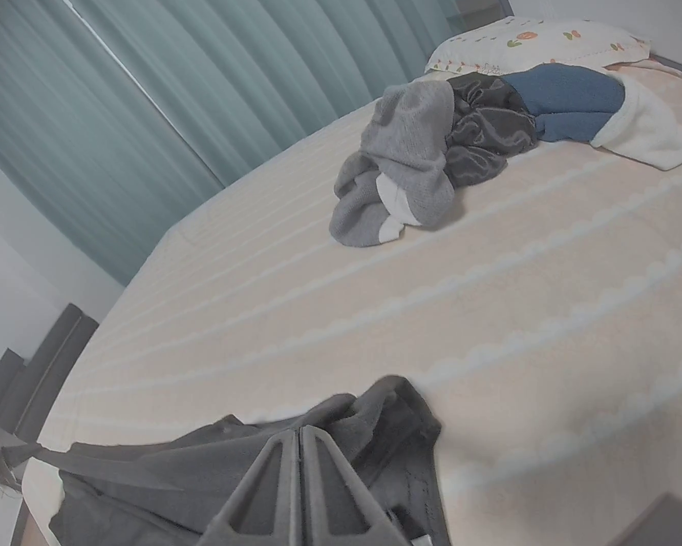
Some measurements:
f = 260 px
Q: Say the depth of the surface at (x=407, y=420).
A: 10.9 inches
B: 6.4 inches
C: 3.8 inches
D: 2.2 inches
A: B
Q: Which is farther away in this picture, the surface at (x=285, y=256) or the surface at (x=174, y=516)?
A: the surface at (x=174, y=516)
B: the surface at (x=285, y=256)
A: B
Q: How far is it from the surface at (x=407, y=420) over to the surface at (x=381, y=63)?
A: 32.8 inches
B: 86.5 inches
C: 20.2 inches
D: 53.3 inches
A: D
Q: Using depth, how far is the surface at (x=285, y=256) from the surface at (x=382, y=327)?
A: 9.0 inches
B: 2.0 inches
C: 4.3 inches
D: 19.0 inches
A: A
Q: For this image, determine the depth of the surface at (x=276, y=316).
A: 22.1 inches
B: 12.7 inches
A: B
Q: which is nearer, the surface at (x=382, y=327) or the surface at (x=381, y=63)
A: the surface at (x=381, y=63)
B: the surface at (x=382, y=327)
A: B
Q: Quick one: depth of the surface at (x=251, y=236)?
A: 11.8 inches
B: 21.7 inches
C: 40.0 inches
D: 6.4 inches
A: B
